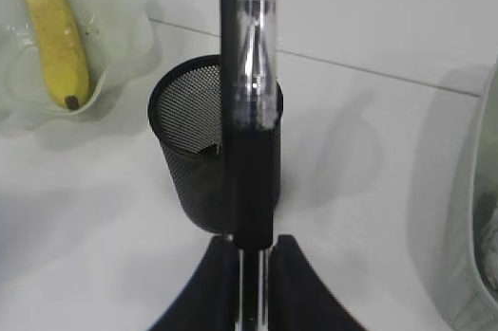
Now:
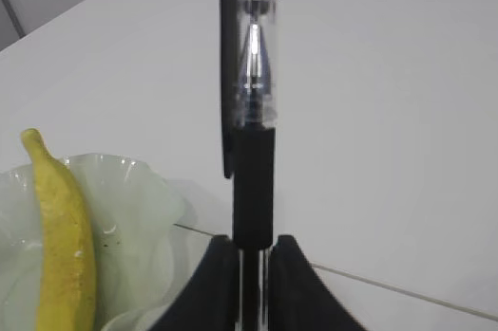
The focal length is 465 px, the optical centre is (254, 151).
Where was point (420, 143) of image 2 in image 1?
out of view
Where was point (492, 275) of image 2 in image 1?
[398, 50]
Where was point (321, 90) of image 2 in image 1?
out of view
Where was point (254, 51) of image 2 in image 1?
moved
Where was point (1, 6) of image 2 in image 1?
out of view
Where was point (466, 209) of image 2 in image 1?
[386, 5]
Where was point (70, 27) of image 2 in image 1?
out of view
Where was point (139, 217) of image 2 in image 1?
[115, 8]
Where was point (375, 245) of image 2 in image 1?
[313, 32]
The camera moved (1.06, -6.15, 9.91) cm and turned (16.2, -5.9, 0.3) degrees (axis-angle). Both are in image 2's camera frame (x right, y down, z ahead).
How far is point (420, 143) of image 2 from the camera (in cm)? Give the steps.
In image 1: out of view, so can't triangulate
Depth by eye ≈ 46.5 cm
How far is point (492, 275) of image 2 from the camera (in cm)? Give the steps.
In image 1: (398, 50)
Lens distortion: small
Without the rotation = (398, 50) rotated by (-16.2, 5.9, -0.3) degrees = (449, 181)
Shift in y = 181 - 275 = -94 px
Pixels from centre = 181 - 151 = 30 px
Depth = (focal length * move down - pixels from centre * move ahead) / shift = (465 * (-6.15) - 30 * 9.91) / (-94) = (-2859.75 - 297.3) / (-94) = -3157.05 / (-94) = 33.6 cm
